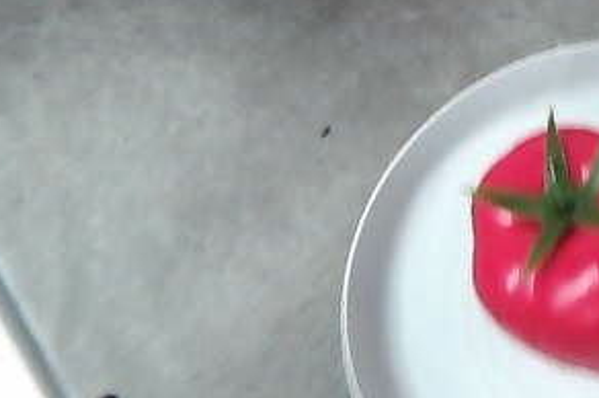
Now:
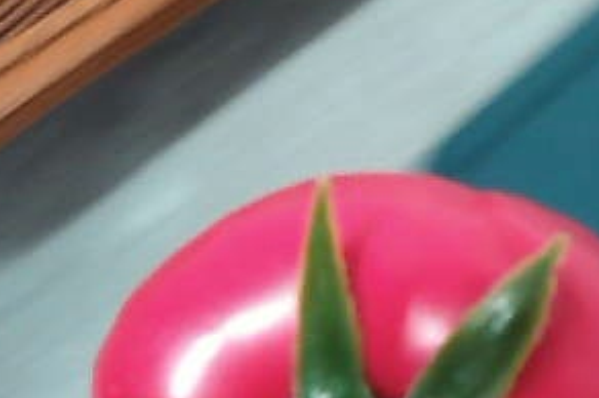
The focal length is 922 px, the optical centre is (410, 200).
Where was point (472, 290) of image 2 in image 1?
moved
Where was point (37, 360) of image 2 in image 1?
[471, 14]
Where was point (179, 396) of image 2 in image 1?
moved
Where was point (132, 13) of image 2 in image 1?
out of view
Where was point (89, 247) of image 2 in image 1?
out of view
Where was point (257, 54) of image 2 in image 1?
out of view
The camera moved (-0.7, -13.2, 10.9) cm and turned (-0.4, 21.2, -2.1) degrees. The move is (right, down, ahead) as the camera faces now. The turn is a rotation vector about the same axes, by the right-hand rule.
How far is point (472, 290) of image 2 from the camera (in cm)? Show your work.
In image 1: it moved, so can't triangulate
Depth by eye ≈ 9.2 cm
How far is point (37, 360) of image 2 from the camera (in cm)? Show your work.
In image 1: (471, 14)
Lens distortion: small
With the camera's turn undone = (471, 14) rotated by (0.4, -21.2, 2.1) degrees = (128, -5)
Disparity in y = -5 − 360 = -365 px
Pixels from centre = -5 − 200 = -205 px
Depth = (focal length × move down − pixels from centre × move ahead) / disparity = (922 × (-13.2) − (-205) × 10.9) / (-365) = (-12170.4 − (-2234.5)) / (-365) = -9935.9 / (-365) = 27.2 cm
